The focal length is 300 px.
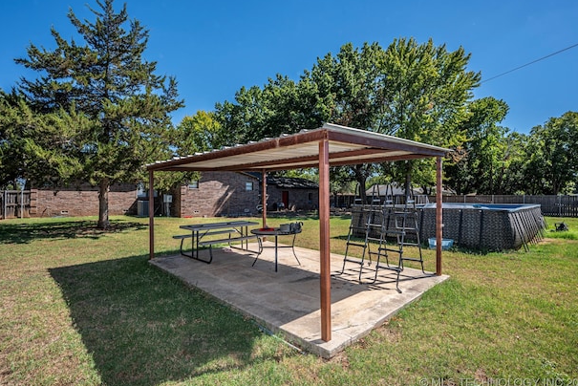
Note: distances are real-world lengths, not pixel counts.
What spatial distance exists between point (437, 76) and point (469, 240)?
511 inches

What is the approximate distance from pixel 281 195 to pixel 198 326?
2214cm

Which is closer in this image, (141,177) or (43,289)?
(43,289)

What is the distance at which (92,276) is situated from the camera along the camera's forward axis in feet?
18.4

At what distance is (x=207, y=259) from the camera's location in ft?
21.9

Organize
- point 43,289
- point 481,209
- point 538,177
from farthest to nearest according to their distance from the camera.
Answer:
point 538,177 → point 481,209 → point 43,289

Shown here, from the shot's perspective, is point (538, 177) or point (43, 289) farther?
point (538, 177)

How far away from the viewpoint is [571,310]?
375 cm

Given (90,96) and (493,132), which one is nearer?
(90,96)

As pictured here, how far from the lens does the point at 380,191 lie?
38362mm

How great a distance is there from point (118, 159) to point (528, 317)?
37.3 ft

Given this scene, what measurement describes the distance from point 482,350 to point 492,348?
0.38 ft

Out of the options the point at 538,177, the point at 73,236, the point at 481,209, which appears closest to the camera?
the point at 481,209

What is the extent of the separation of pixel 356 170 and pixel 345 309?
1666 centimetres

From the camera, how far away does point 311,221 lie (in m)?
17.0

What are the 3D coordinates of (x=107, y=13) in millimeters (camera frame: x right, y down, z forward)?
(-7510, -7413, 12335)

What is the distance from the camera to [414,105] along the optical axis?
17564mm

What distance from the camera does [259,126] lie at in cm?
1965

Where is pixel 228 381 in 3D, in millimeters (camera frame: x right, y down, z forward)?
(-491, 1540, 2459)

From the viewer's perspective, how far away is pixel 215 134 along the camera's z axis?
102ft

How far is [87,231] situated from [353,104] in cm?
1521

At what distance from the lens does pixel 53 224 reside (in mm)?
14291

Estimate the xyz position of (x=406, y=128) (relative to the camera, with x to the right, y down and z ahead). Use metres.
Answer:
(6.66, -3.66, 16.98)
